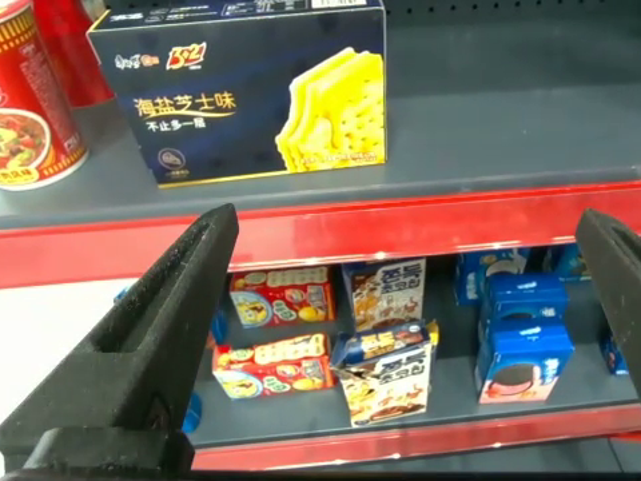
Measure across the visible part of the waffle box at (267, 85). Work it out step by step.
Physical size ≈ 15.7 cm
Edges: (117, 100), (383, 74)
Apparent size = sqrt((383 - 117)^2 + (100 - 74)^2) = 267 px
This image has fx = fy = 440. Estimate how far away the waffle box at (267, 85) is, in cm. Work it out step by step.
Depth = focal length * physical size / apparent size = 440 * 15.7 / 267 = 25.9 cm
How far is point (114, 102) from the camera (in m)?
0.378
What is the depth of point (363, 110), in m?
0.275
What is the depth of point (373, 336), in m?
0.503
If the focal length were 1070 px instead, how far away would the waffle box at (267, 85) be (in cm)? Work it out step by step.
Depth = focal length * physical size / apparent size = 1070 * 15.7 / 267 = 62.9 cm
